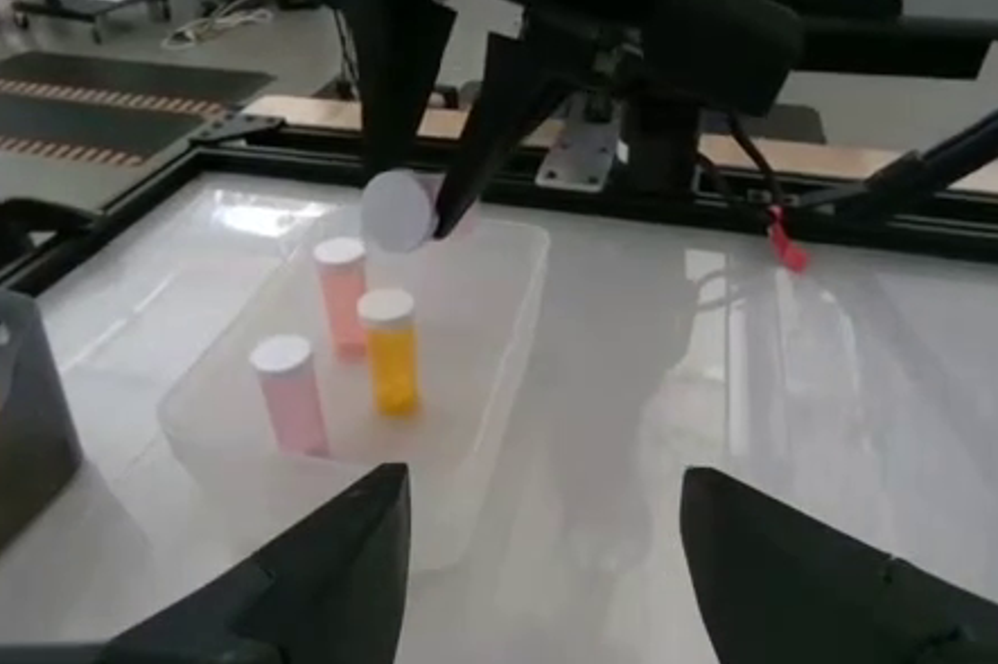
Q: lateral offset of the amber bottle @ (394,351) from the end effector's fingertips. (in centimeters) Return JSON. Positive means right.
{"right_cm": -5.2}
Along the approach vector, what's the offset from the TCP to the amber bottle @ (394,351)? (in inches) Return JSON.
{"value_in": 8.9}
